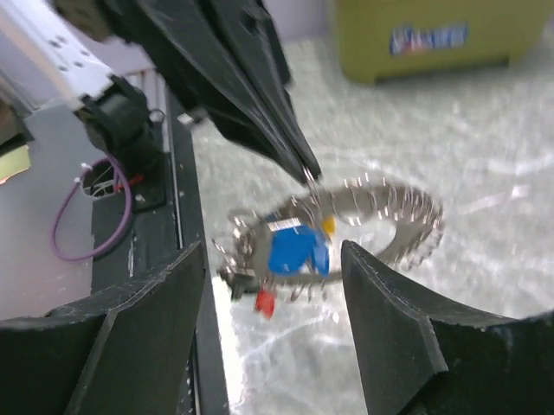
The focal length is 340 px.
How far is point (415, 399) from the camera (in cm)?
7.1
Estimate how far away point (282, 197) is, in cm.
49.0
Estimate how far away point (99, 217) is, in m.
0.507
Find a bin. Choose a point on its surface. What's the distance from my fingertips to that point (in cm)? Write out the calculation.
Where the fingertips would meet: at (271, 248), depth ≈ 14.9 cm
Bin: at (389, 38), depth ≈ 52.5 cm
Ahead = object depth - fingertip depth = 52.5 - 14.9 = 37.6 cm
Right of the fingertips ≈ 17.1 cm
Down from the fingertips ≈ -27.9 cm
Distance = √(ahead² + right² + down²) = √(37.6² + 17.1² + (-27.9)²) = 49.8 cm
